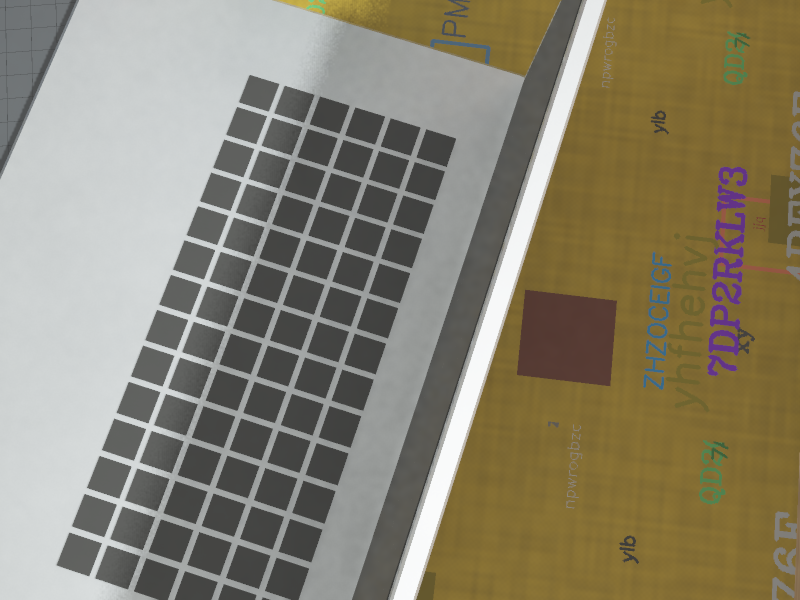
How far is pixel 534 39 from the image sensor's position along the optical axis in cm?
79.8

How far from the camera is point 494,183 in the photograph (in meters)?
0.708

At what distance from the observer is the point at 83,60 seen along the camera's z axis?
77.5 centimetres

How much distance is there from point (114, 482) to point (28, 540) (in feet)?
0.154

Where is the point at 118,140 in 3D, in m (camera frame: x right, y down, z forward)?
(-0.142, -0.080, 0.762)

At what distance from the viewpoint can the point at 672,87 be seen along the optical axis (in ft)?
2.597

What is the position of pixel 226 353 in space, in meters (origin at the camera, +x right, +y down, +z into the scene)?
(-0.084, 0.026, 0.728)

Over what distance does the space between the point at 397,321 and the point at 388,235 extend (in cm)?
4.5

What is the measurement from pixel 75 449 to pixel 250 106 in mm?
194

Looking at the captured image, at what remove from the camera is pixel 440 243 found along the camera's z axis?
74.9 centimetres

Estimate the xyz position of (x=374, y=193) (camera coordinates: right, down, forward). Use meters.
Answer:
(-0.013, -0.053, 0.755)

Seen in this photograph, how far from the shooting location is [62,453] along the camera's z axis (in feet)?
2.338

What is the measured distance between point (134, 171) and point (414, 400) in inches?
7.19

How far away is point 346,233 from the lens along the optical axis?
0.749 meters

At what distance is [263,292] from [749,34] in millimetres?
295

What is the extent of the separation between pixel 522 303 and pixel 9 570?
277 mm

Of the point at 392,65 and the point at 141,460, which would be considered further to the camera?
the point at 392,65

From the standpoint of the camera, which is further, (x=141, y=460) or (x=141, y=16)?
(x=141, y=16)

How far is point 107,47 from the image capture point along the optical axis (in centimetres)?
77.7

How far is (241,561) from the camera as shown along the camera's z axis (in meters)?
0.698

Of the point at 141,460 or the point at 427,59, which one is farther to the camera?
the point at 427,59
